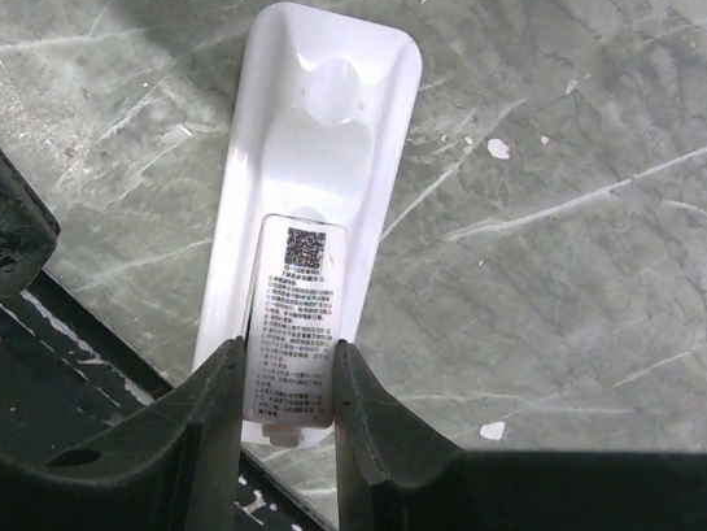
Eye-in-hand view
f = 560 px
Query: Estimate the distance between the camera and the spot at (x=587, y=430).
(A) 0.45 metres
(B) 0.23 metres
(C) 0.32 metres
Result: B
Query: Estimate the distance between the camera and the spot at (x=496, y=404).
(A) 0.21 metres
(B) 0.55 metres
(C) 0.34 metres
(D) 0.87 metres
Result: A
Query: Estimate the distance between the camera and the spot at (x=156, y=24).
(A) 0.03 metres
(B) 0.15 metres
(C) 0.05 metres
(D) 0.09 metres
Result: B
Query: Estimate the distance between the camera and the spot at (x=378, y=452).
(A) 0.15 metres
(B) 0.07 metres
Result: B
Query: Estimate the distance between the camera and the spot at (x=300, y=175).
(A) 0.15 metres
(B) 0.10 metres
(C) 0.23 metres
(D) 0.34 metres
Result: A
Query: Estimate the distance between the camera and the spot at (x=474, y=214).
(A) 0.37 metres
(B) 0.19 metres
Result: B
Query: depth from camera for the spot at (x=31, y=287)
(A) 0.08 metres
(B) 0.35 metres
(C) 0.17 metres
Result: C
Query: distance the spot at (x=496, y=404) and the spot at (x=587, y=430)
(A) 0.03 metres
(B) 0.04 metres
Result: B
